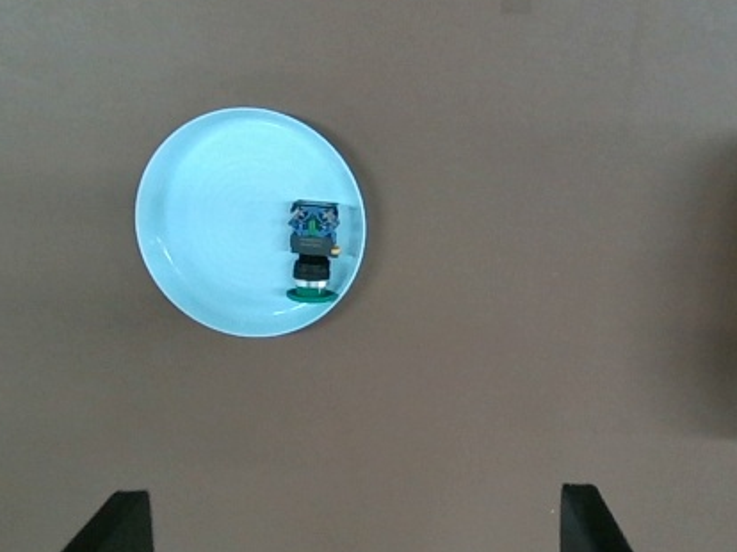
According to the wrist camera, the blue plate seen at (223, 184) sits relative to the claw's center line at 70 millimeters up.
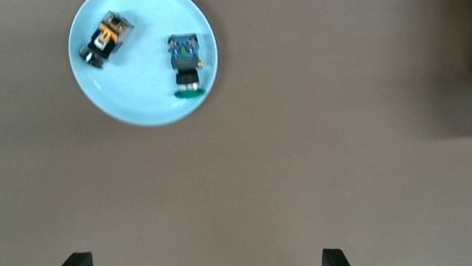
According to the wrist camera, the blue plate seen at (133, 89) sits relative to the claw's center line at 60 millimeters up.
